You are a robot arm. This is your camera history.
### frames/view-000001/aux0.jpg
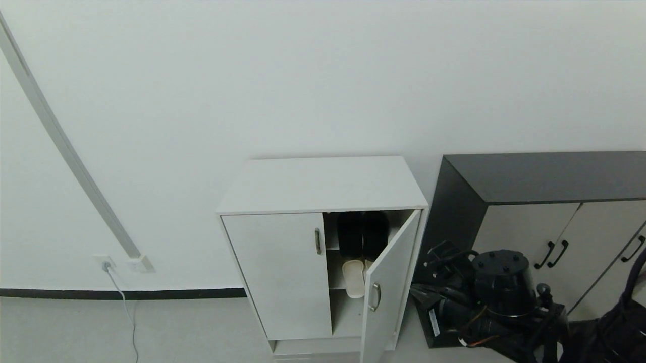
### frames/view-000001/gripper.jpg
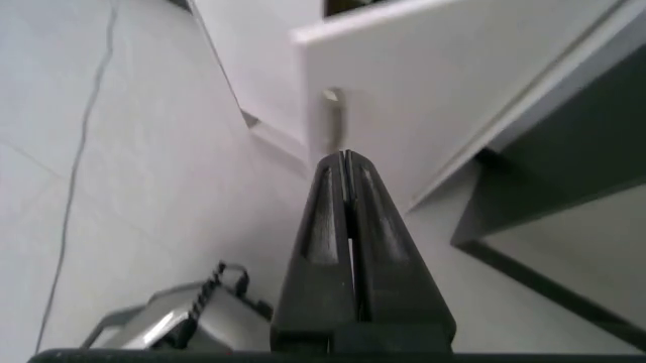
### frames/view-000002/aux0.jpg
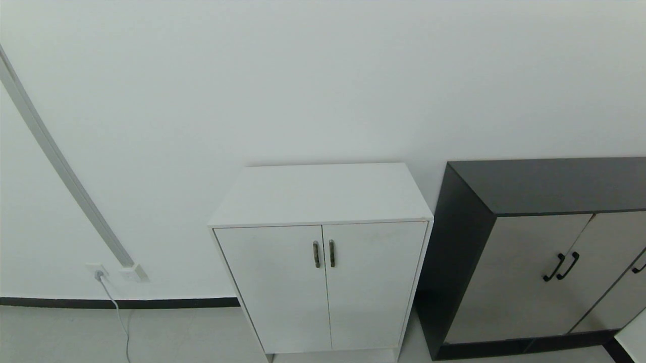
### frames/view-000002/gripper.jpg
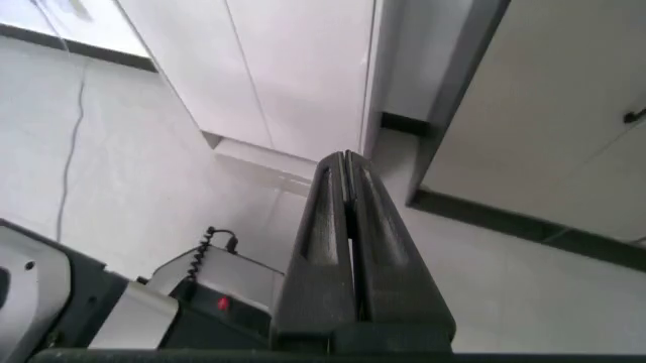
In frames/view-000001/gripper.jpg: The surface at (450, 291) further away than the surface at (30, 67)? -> no
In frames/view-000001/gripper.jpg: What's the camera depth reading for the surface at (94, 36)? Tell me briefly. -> The camera sees the surface at (94, 36) at a depth of 1.162 meters.
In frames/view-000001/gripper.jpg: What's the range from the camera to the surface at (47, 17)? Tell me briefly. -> The range from the camera to the surface at (47, 17) is 1.203 meters.
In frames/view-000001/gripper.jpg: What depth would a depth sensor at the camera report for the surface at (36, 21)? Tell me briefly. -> The surface at (36, 21) appears at a camera distance of 1.200 meters.
